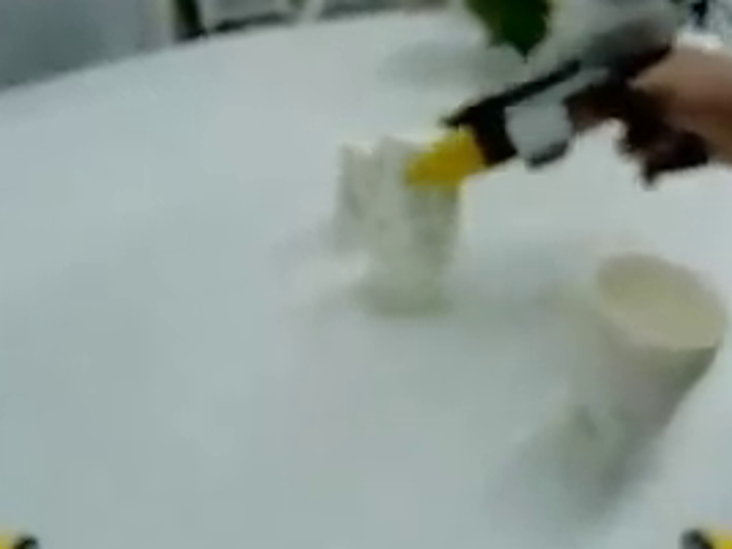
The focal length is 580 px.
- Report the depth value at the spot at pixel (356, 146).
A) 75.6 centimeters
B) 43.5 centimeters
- B
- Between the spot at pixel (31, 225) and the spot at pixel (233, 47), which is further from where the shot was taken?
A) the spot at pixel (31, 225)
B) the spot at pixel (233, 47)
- B
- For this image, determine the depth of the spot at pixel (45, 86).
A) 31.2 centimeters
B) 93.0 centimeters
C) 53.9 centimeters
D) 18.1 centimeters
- B
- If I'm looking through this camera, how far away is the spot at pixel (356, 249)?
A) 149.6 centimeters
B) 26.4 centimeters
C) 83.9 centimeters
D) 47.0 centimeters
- D
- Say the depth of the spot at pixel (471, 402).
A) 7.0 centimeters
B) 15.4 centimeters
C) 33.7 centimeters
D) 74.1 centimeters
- C
